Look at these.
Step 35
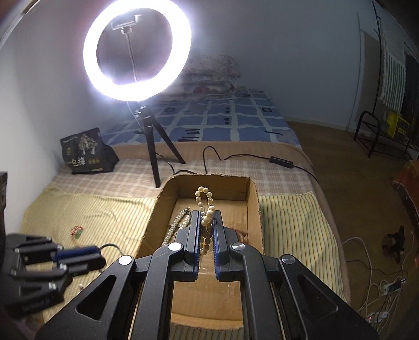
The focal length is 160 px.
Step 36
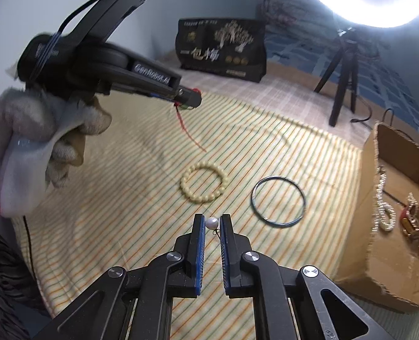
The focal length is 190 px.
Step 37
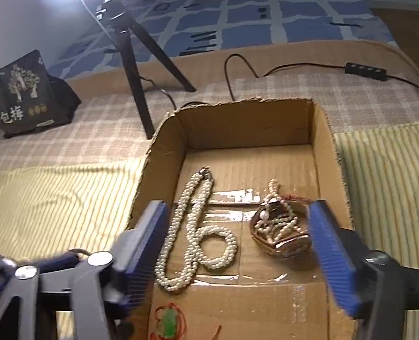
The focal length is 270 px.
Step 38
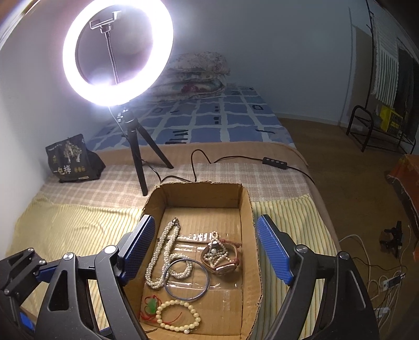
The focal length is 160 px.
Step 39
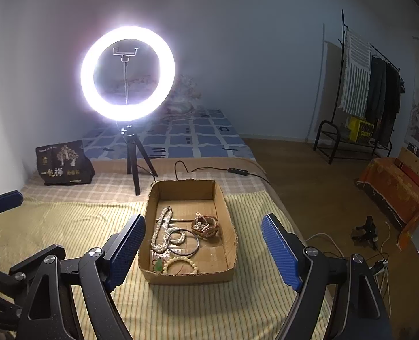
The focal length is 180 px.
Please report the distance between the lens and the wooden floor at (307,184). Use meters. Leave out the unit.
1.197
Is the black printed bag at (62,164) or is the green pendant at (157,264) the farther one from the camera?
black printed bag
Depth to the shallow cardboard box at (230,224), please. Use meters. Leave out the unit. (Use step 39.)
0.348
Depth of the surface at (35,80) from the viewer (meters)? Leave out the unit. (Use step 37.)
0.408
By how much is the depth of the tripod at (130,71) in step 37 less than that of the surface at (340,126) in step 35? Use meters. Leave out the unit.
0.994
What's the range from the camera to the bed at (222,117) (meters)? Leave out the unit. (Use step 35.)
0.762
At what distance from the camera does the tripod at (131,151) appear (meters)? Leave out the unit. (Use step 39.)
0.481
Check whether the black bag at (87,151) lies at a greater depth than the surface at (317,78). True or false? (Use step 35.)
false
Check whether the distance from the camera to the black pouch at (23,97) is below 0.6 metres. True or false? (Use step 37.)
true
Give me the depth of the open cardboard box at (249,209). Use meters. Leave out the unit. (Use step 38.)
0.247
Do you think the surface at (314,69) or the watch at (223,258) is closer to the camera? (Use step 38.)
watch at (223,258)
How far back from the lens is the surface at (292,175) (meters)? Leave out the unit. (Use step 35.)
0.387
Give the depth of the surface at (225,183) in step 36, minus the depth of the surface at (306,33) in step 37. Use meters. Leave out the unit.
-0.263
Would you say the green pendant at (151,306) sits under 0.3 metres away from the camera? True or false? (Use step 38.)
true
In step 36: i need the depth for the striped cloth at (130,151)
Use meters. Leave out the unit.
0.286
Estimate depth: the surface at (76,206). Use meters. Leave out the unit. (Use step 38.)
0.338
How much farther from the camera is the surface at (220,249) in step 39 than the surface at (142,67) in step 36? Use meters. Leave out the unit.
0.245
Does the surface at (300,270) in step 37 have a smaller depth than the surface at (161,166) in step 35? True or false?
true
